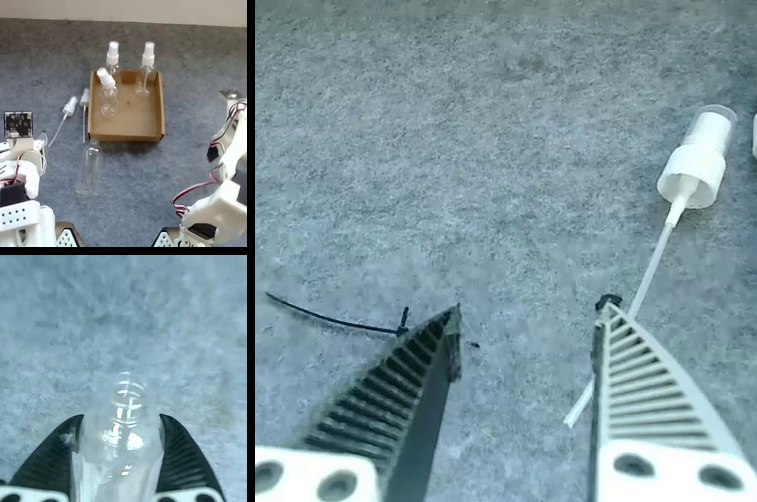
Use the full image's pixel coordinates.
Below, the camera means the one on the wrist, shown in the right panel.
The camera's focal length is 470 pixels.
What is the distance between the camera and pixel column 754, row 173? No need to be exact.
21cm.
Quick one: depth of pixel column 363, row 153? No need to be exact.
25cm.
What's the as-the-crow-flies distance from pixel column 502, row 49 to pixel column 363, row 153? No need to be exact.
10cm.
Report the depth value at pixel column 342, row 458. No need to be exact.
8cm.
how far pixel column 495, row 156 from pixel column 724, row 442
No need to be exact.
18cm.
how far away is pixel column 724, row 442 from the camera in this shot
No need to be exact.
9cm.
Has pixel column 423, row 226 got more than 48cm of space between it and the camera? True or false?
False.
